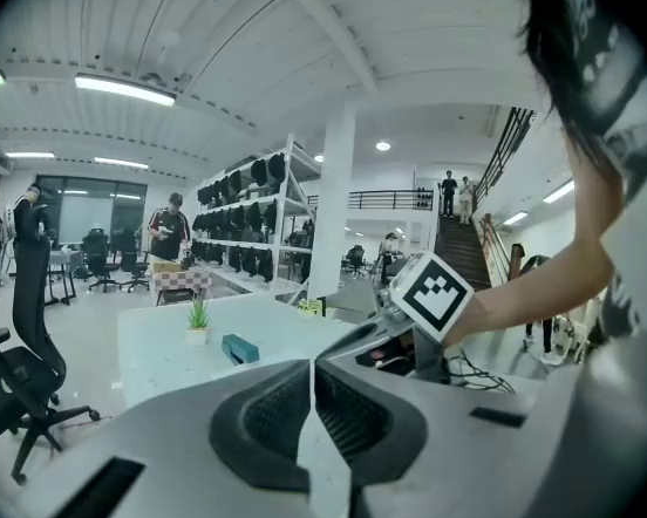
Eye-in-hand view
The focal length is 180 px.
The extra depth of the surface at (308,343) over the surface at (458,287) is 1.0 feet.
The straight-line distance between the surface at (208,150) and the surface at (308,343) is 13.8 feet.
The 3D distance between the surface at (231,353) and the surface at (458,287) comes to 1.4 feet.
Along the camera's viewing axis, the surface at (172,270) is 5.0 feet out.
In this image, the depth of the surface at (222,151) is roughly 9.9 feet.
